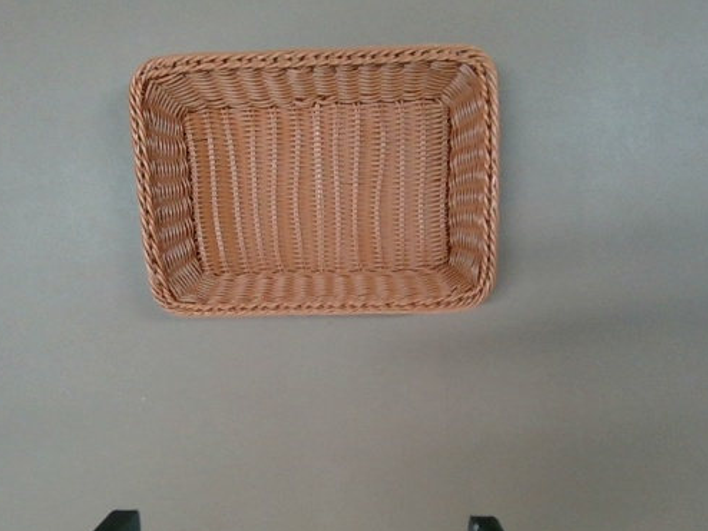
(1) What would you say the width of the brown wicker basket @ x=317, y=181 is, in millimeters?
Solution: about 245 mm
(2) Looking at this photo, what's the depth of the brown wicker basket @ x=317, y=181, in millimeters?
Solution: about 585 mm
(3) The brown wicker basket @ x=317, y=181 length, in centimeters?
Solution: about 34.7 cm
